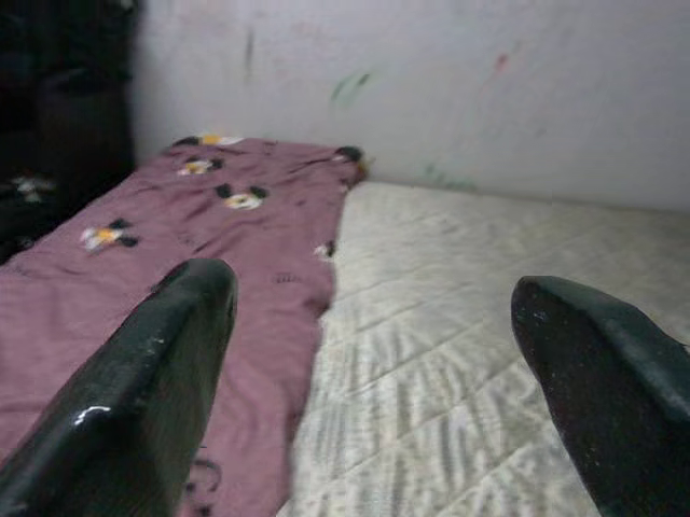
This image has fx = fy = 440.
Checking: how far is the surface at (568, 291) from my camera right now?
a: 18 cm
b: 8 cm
b

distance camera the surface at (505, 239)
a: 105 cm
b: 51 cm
a

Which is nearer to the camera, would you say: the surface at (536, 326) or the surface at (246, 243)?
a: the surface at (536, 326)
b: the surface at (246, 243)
a

